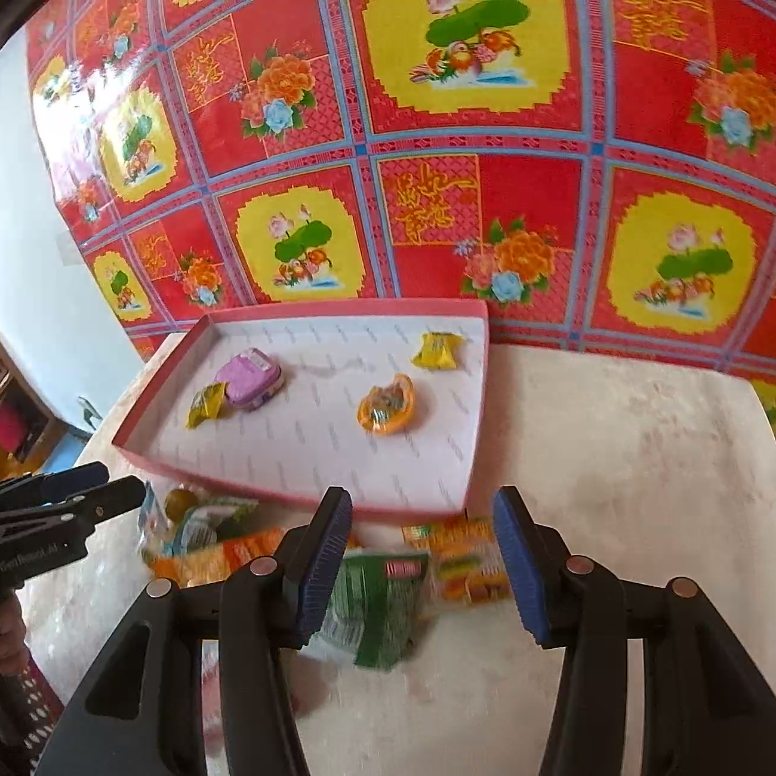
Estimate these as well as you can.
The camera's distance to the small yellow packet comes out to 25.3 cm.
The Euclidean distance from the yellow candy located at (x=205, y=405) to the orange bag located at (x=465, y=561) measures 21.6 cm.
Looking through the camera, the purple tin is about 25.8 cm away.
